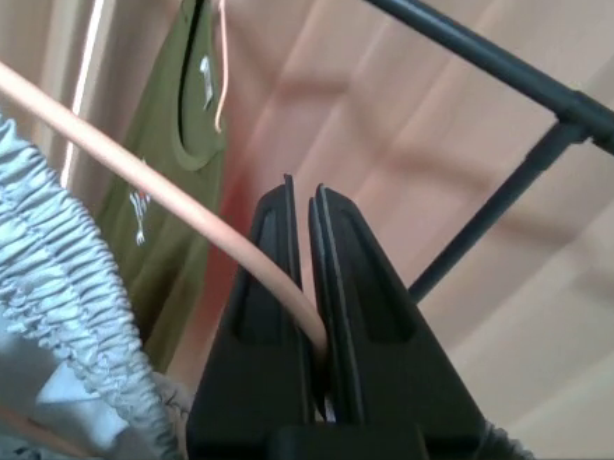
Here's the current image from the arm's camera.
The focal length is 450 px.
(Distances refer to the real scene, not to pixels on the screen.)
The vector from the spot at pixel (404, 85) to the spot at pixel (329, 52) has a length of 105 millimetres.
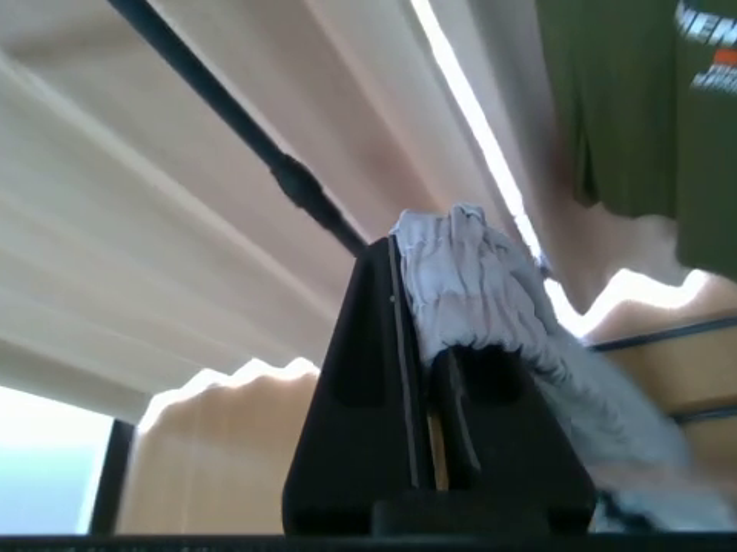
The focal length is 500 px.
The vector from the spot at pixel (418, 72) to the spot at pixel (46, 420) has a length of 1538 millimetres.
